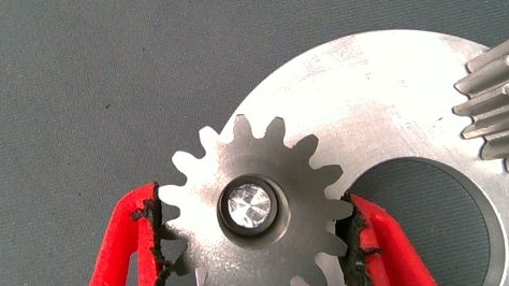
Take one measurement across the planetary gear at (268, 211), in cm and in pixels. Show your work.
Physical span ~ 3.4 cm
Opposite edges: (169, 230), (334, 199)
Span in pixels = sqrt((334 - 169)**2 + (230 - 199)**2) = 168 px
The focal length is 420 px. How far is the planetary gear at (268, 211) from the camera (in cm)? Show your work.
Distance = focal length * physical span / span in pixels = 420 * 3.4 / 168 = 8.5 cm
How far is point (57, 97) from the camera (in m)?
0.14
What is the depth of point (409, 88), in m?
0.13
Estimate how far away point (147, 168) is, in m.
0.14
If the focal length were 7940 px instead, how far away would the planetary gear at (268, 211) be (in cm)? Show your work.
Distance = focal length * physical span / span in pixels = 7940 * 3.4 / 168 = 160.7 cm
